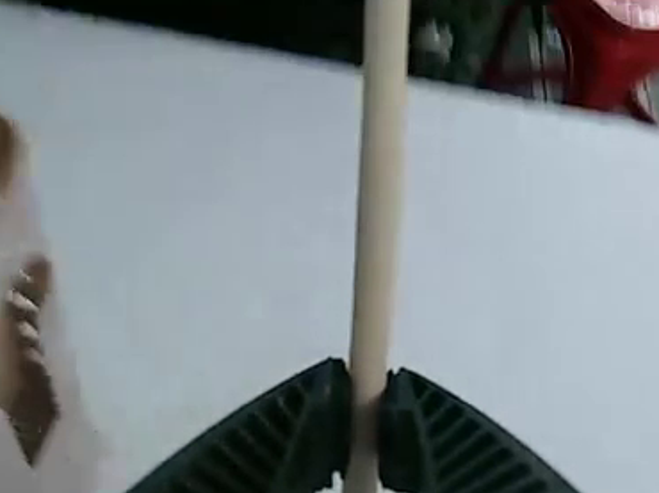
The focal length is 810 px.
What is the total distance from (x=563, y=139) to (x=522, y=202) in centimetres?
6.6

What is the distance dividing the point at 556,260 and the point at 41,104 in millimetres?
300

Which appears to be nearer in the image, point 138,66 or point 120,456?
point 120,456

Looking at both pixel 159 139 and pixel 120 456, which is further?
pixel 159 139

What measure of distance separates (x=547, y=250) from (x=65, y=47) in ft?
1.03

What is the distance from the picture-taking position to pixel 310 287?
1.318 ft

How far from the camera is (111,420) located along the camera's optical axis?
348 millimetres

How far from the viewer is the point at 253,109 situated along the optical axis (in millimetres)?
481

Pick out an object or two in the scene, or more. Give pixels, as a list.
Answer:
- red stool [642,4]

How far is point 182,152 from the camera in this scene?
0.45m

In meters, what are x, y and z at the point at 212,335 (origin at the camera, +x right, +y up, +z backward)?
(-0.054, -0.042, -0.379)

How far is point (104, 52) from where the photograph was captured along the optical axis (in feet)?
1.65

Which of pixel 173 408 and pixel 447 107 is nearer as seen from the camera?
pixel 173 408

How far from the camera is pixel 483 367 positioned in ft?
1.25

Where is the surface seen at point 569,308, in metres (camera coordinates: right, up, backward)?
(0.123, -0.032, -0.409)

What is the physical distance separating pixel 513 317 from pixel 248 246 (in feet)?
0.46

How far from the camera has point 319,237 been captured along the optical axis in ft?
1.39

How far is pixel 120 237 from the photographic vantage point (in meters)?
0.41
